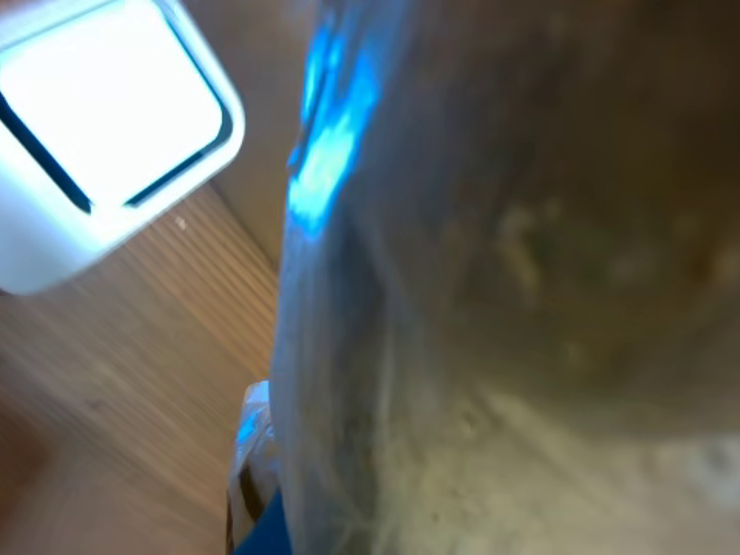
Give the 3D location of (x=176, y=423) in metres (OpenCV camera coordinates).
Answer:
(-0.111, 0.083, 0.285)

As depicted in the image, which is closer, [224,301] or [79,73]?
[79,73]

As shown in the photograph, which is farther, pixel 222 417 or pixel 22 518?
pixel 222 417

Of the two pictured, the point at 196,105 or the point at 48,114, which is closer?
the point at 48,114

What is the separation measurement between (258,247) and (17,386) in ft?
0.560

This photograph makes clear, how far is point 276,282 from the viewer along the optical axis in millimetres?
366

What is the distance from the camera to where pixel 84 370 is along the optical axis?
25.2cm

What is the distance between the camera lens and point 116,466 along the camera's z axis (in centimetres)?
25.5

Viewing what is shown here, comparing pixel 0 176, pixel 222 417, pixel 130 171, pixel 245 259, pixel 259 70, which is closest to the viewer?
pixel 0 176

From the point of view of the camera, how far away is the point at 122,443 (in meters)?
0.260

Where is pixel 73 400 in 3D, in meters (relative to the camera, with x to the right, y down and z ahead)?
(-0.147, 0.061, 0.245)

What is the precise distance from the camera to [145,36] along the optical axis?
219 millimetres

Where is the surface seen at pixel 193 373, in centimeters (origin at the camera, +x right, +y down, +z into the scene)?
(-10.6, 5.8, 30.0)

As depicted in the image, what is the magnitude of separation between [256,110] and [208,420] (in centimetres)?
19.1

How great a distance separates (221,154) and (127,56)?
2.23 inches

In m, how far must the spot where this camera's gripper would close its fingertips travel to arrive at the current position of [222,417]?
0.239

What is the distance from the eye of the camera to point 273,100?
0.973 ft

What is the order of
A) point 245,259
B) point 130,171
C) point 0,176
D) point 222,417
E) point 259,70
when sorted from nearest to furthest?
point 0,176, point 130,171, point 259,70, point 222,417, point 245,259

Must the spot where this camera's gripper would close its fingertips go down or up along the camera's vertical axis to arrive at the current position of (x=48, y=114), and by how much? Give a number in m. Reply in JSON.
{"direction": "up", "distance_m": 0.099}

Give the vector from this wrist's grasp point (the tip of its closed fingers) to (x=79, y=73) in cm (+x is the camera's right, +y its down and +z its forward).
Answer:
(-11.9, -11.9, 10.9)

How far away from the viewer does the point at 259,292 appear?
35.2cm

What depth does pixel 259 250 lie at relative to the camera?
1.177 ft

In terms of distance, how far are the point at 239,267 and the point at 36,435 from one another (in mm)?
153

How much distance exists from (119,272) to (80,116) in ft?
0.320

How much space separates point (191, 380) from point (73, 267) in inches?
4.22

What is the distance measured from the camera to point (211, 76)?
9.35 inches
